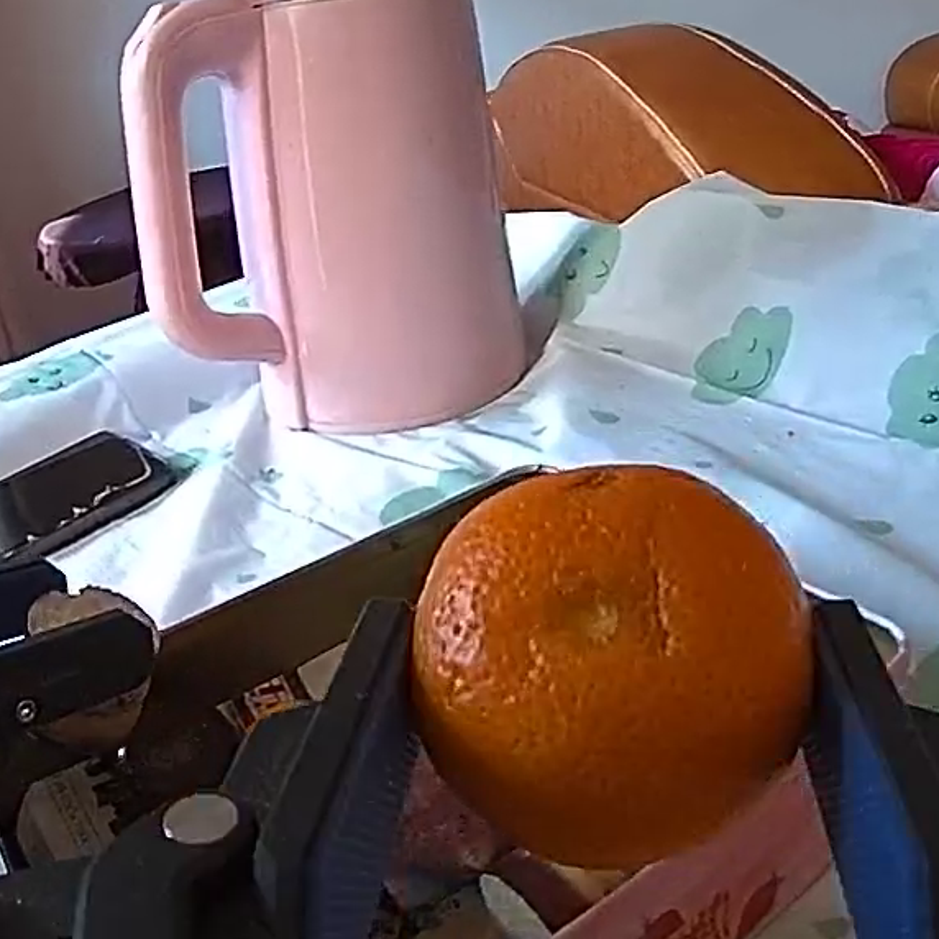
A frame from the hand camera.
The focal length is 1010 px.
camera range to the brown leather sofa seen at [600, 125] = 58.2 inches
